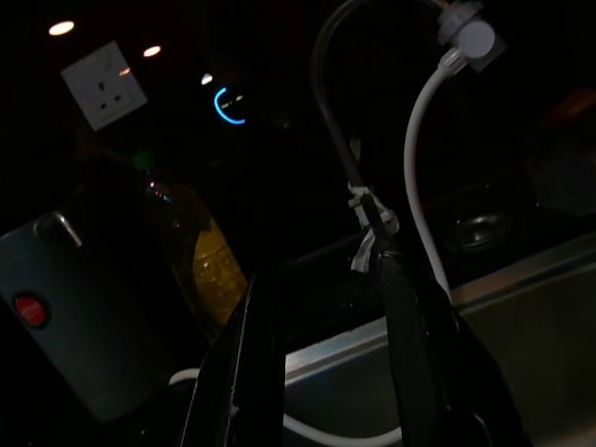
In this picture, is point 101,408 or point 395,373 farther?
point 101,408

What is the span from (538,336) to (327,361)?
0.686 ft

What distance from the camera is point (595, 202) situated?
1.490 feet

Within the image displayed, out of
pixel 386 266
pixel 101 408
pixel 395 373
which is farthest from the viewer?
pixel 101 408

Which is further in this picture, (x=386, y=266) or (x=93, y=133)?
(x=93, y=133)

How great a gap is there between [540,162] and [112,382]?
508mm

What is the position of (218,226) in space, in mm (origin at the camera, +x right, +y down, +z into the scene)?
(-89, 3, 507)

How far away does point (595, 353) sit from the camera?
1.460ft

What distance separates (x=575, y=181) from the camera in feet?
1.486

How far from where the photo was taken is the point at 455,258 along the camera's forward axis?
49.3 centimetres

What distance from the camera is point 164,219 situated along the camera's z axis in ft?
1.640

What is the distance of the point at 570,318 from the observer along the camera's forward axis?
440 mm

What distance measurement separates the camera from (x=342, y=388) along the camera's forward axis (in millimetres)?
478

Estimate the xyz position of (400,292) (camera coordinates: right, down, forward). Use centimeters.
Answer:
(2.1, 1.4, 9.3)

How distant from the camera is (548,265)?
44.3cm

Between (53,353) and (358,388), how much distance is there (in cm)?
32.4

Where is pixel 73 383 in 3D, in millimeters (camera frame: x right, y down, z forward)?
(-246, 175, 504)

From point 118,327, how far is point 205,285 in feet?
0.337

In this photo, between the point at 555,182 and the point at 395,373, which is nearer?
the point at 395,373

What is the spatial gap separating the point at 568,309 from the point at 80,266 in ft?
1.607

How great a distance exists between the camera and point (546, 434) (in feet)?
1.511

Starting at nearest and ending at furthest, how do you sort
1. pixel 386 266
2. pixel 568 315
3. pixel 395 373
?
pixel 395 373
pixel 386 266
pixel 568 315

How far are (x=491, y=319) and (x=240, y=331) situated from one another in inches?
16.77
